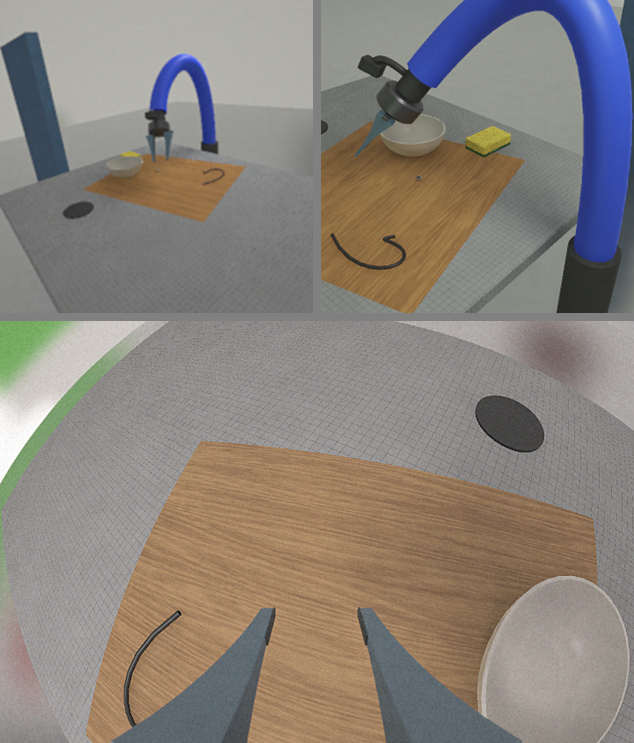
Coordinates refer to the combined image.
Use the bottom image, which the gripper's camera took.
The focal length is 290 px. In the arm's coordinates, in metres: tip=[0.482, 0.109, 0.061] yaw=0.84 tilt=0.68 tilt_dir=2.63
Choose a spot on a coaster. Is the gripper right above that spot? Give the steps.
Coaster: at (510, 423)
Where the gripper would land if lowered straight down: (334, 626)
Offset right in the image ≈ 0.227 m
Offset up in the image ≈ 0.214 m
Image right, in the arm's axes = (cos(yaw), sin(yaw)) = (cos(0.84), sin(0.84)) = (0.667, 0.745)
Image up, in the arm's axes = (-sin(yaw), cos(yaw)) = (-0.745, 0.667)
Move = offset right × image right + offset up × image up = 0.227 × (0.667, 0.745) + 0.214 × (-0.745, 0.667) = (-0.008, 0.312) m
New position = tip + move = (0.482, 0.109) + (-0.008, 0.312) = (0.474, 0.421) m
Length of the move = √((-0.008)² + 0.312²) = 0.312 m
Lined up (within 0.02 m)? 0.312 ≥ 0.02, so no
